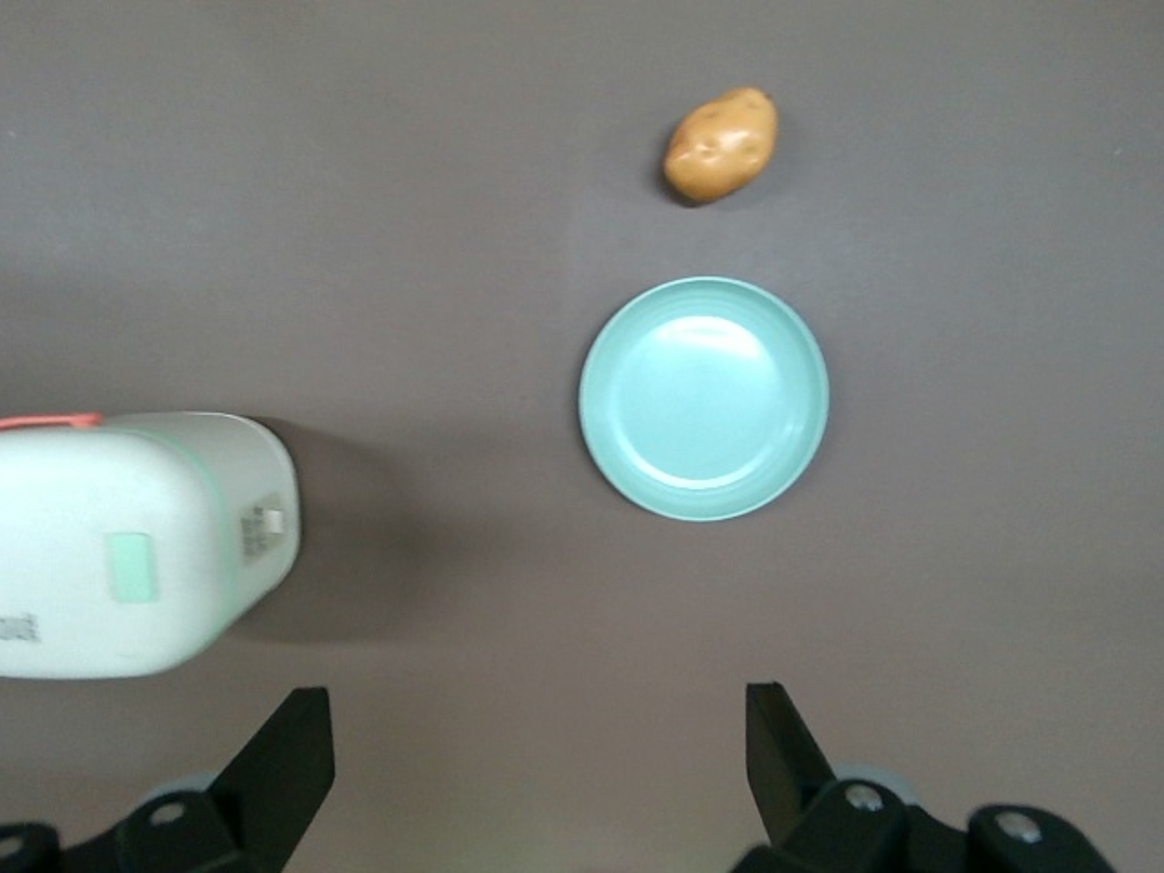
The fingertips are 44.4 centimeters off the work surface.
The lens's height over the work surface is 59.0 centimeters.
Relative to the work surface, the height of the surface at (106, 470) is 18.0 centimeters.
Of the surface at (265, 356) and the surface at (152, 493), the surface at (265, 356) is lower.
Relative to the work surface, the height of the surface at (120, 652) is 17.9 centimeters.
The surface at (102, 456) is 17.8 centimeters above the work surface.
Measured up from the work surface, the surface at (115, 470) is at 17.9 centimeters.
